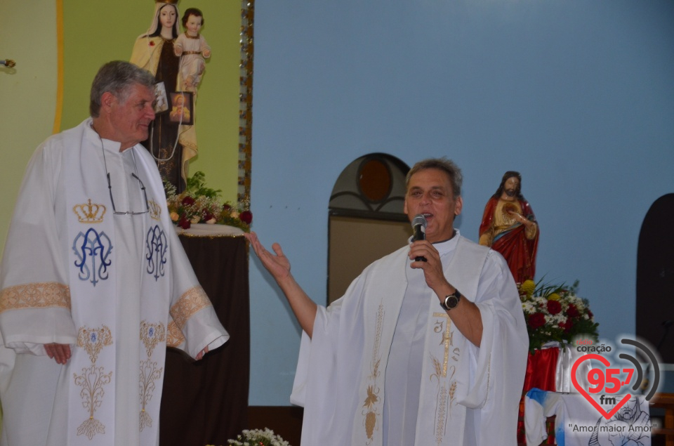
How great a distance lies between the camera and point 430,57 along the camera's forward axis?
9.29 meters

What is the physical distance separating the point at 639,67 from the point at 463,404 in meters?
8.34

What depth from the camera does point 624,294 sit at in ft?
33.0

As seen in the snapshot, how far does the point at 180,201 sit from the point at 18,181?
4.95 feet

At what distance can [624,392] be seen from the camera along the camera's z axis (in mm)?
7520

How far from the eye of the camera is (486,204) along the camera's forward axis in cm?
934

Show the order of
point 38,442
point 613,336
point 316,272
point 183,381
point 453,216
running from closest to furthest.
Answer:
1. point 38,442
2. point 453,216
3. point 183,381
4. point 316,272
5. point 613,336

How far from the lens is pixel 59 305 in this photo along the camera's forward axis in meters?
3.41

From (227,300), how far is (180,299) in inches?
127

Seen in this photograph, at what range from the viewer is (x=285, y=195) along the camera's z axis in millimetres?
8258

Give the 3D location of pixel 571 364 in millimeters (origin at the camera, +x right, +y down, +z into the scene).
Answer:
(2252, 1360, 7160)

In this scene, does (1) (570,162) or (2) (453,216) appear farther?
(1) (570,162)

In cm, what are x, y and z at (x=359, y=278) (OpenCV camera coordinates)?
(13, 32, 433)

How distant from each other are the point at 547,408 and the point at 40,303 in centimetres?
526

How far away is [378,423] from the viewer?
12.6 feet

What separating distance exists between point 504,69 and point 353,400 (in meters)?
6.76

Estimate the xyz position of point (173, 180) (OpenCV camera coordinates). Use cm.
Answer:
(-162, -42, 741)

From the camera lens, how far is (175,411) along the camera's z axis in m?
6.82

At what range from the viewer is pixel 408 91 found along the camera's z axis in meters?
9.10

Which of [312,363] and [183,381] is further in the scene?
[183,381]

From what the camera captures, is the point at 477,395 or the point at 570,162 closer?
the point at 477,395

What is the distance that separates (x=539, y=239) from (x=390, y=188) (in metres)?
2.17

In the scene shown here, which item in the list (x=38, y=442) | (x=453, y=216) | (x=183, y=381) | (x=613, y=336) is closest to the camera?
(x=38, y=442)
